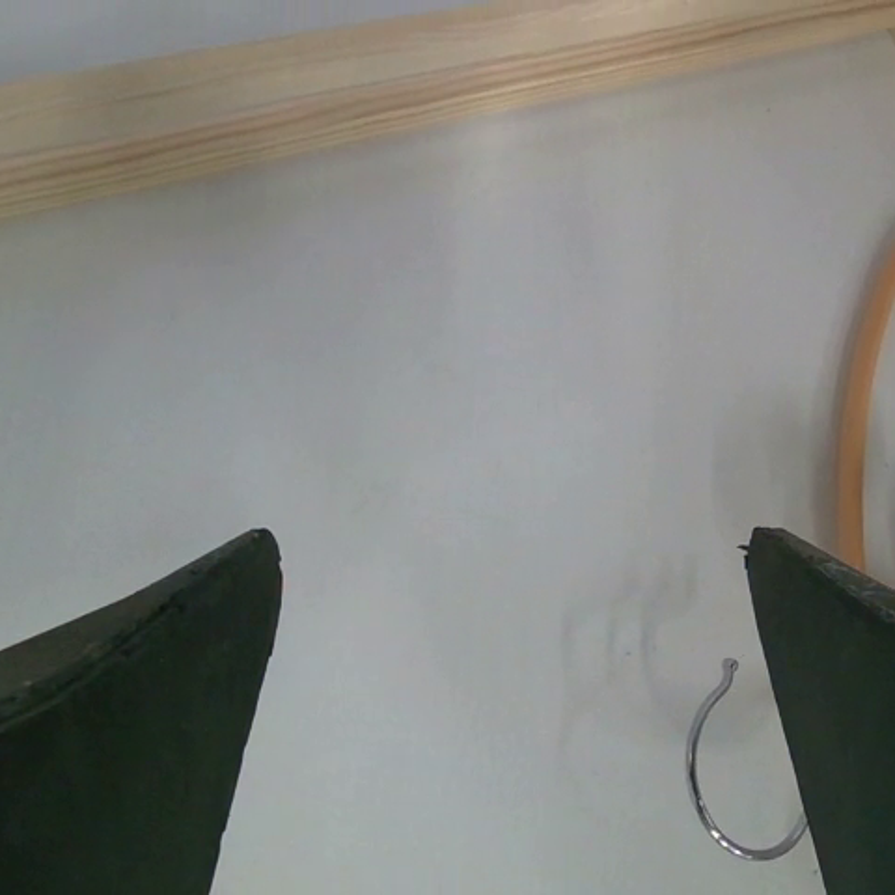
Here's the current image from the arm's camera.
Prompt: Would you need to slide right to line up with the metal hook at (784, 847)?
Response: Yes.

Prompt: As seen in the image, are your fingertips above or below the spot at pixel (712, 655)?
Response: Above.

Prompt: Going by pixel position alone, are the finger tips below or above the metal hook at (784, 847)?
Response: Above.

